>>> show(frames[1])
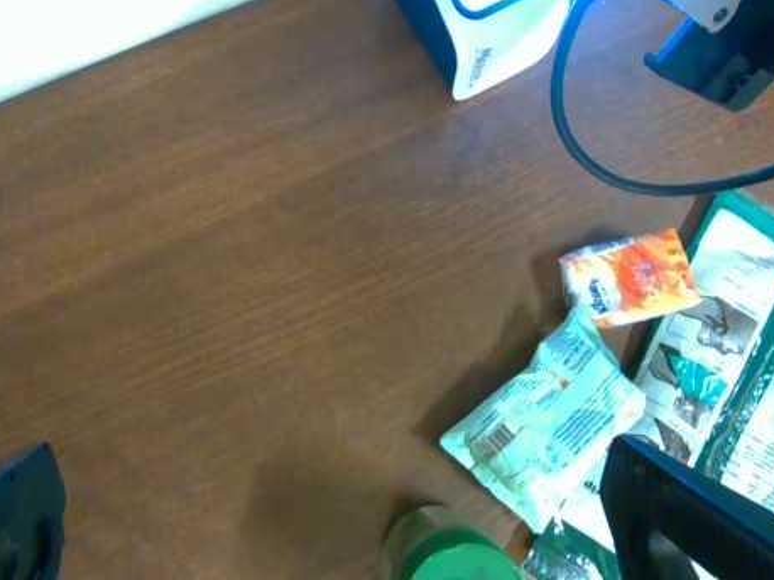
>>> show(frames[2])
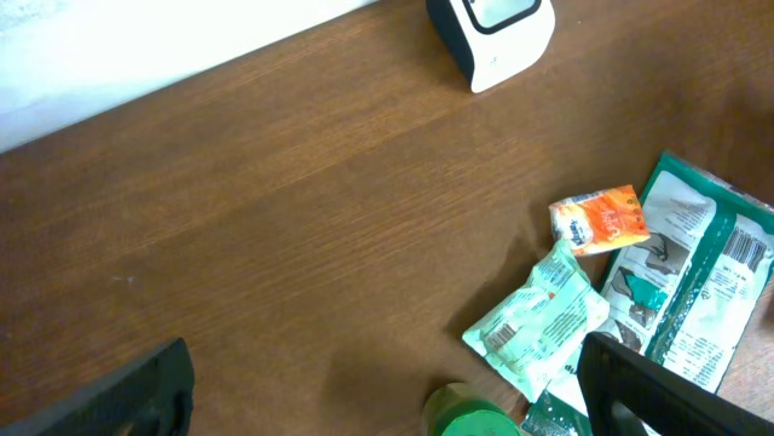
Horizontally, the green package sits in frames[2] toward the right.
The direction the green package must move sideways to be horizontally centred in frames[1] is left.
